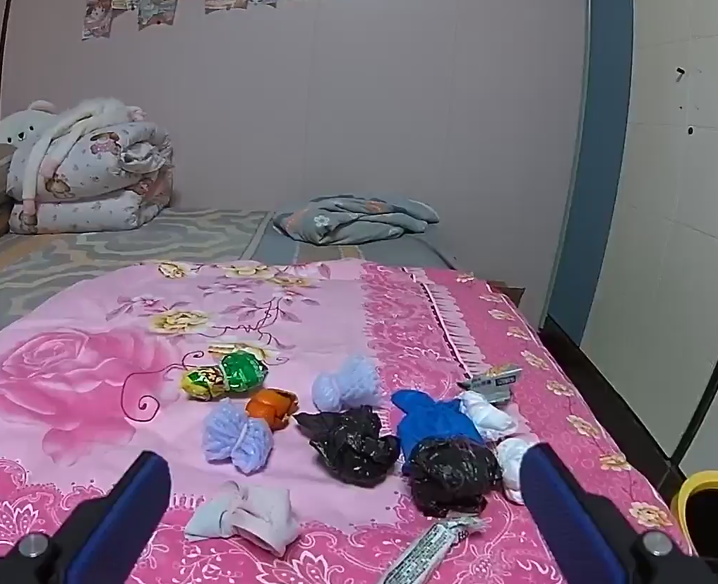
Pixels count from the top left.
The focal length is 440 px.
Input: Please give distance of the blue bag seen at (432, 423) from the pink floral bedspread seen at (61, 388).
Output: 0.430 m.
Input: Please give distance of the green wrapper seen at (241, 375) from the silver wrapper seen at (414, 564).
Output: 0.299 m.
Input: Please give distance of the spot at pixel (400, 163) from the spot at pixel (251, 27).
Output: 0.903 m.
